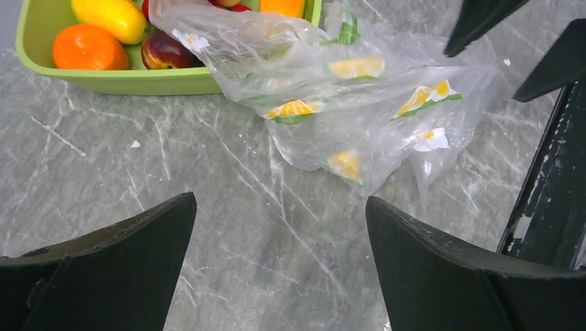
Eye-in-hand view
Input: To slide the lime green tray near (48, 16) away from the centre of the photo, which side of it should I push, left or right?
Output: right
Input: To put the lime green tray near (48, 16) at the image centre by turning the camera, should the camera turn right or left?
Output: left
